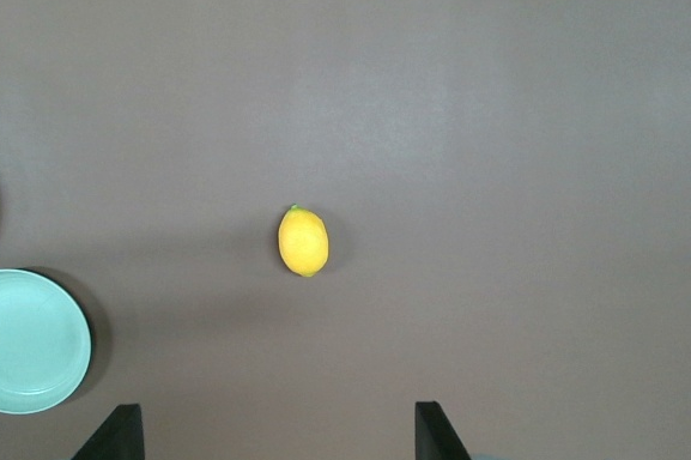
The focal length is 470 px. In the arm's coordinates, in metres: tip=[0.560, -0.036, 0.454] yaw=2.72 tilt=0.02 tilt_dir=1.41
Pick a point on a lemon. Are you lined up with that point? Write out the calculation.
Lemon: at (303, 242)
Going straight down, the gripper lands at: (297, 246)
Error right in the image ≈ 0.008 m
Error up in the image ≈ 0.005 m
Image right, in the arm's axes = (cos(yaw), sin(yaw)) = (cos(2.72), sin(2.72)) = (-0.912, 0.409)
Image up, in the arm's axes = (-sin(yaw), cos(yaw)) = (-0.409, -0.912)
Move = error right · image right + error up · image up = 0.008 · (-0.912, 0.409) + 0.005 · (-0.409, -0.912) = (-0.009, -0.001) m
New position = tip + move = (0.560, -0.036) + (-0.009, -0.001) = (0.551, -0.037) m
Length of the move = √((-0.009)² + (-0.001)²) = 0.009 m
Lined up (within 0.02 m)? 0.009 < 0.02, so yes
